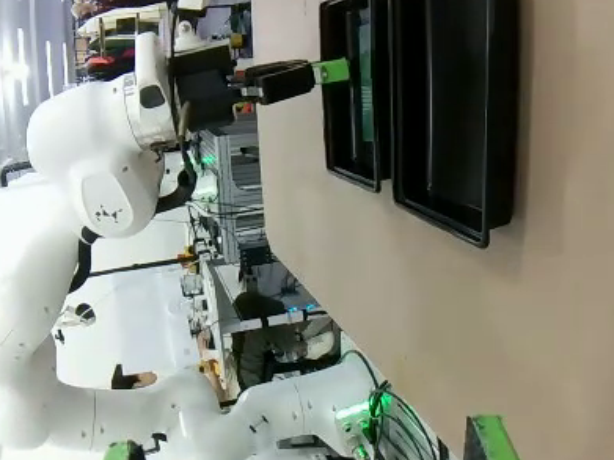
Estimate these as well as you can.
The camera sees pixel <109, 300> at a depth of two hundred sixty-nine centimetres.
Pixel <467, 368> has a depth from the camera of forty-five centimetres.
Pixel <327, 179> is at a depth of seventy-three centimetres.
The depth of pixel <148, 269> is two hundred eighty-one centimetres.
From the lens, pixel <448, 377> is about forty-eight centimetres away.
